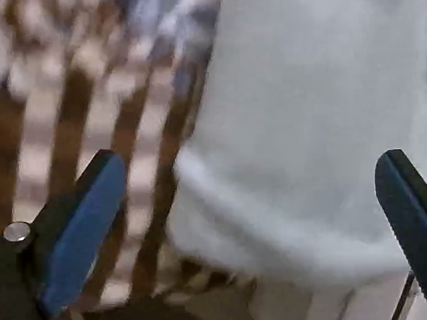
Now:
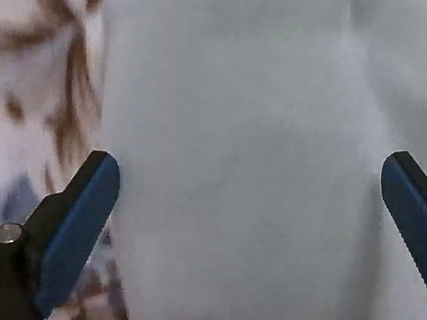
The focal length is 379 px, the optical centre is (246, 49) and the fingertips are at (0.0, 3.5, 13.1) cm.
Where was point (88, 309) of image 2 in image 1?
[153, 84]
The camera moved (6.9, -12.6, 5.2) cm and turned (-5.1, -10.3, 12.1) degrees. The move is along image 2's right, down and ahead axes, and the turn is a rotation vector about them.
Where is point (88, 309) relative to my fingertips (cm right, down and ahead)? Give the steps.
Same point in image 1: (153, 84)
Lens distortion: too large to triangulate
Estimated depth: about 14.6 cm
Right of the camera: about -8.0 cm
Down from the camera: about 13.1 cm
From the fingertips = (right, down, depth) - fingertips = (-8.0, 13.1, 14.6) - (0.0, 3.5, 13.1) = (-8.0, 9.6, 1.5) cm
If I closed now, would that point be between the fingertips? no
